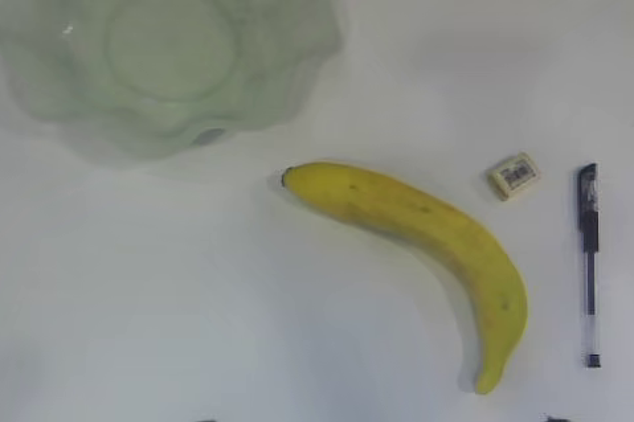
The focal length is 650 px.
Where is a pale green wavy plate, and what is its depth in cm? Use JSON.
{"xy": [158, 60], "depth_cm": 45.7}
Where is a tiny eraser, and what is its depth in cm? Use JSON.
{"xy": [512, 175], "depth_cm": 46.0}
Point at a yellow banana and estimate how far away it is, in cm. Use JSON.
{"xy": [428, 245], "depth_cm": 42.5}
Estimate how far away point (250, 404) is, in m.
0.41
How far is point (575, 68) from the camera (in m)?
0.50
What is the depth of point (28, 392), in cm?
39.0
